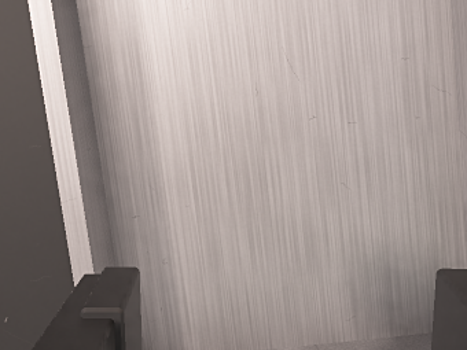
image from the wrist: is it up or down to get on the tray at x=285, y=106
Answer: Up.
